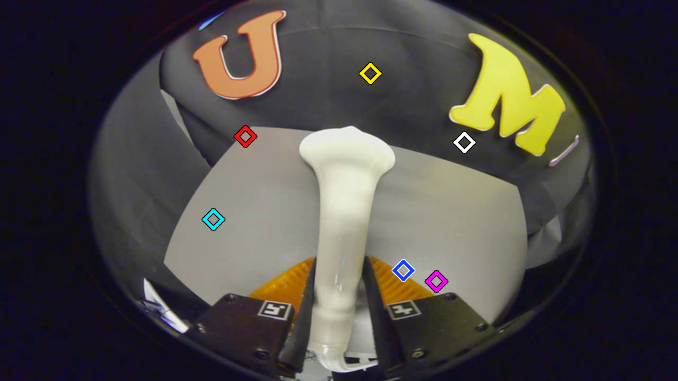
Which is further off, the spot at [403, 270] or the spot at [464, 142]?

The spot at [464, 142].

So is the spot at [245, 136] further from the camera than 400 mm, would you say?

No.

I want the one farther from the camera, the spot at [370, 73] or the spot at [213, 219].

The spot at [370, 73].

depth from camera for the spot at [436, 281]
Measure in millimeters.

107 mm.

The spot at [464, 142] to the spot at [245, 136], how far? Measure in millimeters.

451 mm.

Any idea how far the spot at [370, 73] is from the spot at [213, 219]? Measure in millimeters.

339 mm.

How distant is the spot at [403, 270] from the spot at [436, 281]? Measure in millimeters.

34 mm.

